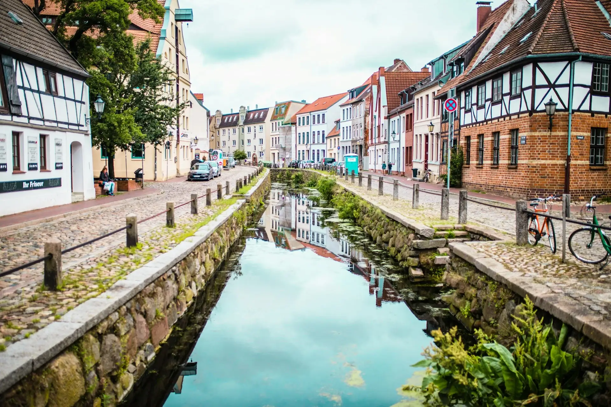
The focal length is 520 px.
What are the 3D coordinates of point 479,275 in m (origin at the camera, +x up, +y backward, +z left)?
(-1.13, -8.14, -2.73)

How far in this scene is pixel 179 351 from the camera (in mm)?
7867

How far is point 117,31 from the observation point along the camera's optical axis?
23281mm

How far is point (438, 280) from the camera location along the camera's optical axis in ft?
37.5

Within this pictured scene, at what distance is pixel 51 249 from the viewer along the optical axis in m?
6.34

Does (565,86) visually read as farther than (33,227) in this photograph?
Yes

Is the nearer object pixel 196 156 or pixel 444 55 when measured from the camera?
pixel 444 55

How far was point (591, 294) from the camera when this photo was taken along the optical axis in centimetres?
611

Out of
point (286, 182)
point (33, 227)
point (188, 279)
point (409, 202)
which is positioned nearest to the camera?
point (188, 279)

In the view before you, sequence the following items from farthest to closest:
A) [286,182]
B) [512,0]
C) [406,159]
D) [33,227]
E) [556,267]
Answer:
[286,182], [406,159], [512,0], [33,227], [556,267]

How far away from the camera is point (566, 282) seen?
6.72m

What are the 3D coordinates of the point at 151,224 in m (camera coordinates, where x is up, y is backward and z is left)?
(-0.55, -13.34, 3.96)

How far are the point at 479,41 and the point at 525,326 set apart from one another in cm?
2607

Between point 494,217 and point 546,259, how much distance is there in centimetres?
625

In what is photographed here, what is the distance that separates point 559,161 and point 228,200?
42.2ft

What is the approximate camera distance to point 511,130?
21.7m

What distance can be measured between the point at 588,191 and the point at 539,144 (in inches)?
104

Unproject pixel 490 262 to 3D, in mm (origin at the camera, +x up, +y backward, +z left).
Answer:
(-907, -7926, -2828)

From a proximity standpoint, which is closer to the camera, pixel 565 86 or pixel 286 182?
pixel 565 86

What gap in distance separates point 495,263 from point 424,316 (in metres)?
2.09

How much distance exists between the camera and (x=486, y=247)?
9.41 m

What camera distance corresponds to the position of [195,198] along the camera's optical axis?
15.5m

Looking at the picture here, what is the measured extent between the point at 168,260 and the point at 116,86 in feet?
64.3
